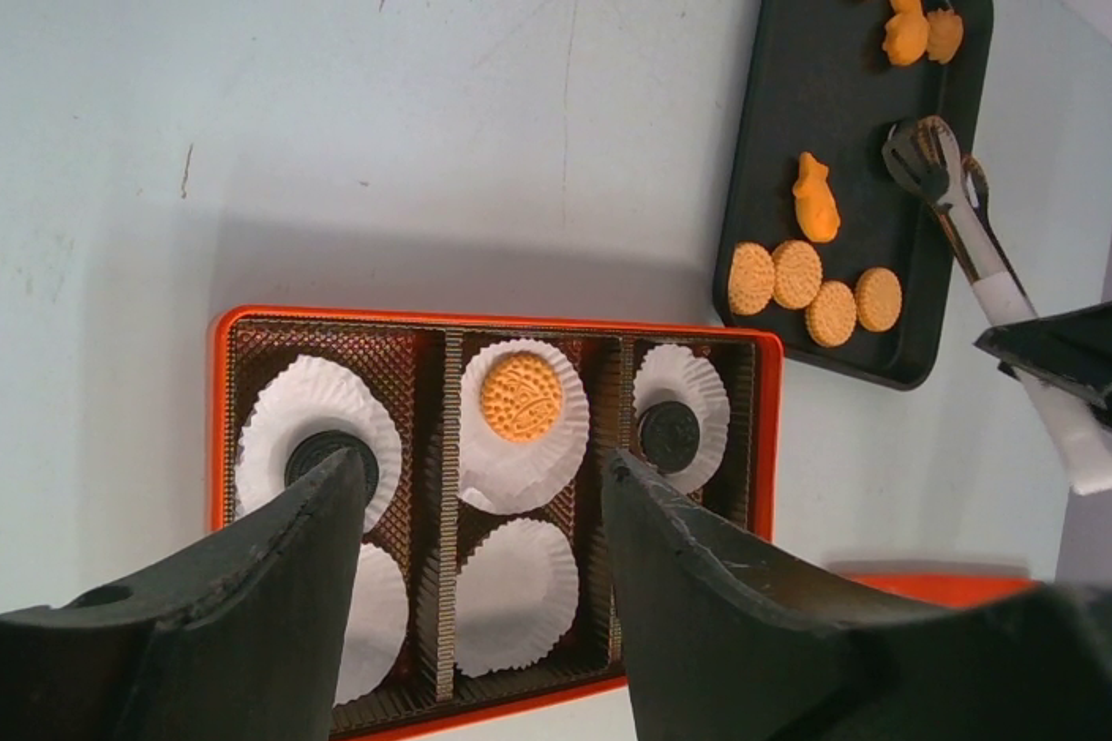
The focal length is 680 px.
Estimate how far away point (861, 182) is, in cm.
51.9
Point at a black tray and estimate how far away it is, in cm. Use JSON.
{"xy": [826, 90], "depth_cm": 49.7}
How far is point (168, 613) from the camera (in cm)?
6.2
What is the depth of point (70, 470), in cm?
29.8
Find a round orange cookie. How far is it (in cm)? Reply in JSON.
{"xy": [520, 391], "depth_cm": 37.7}
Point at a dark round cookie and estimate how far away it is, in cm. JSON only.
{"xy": [668, 425], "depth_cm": 42.6}
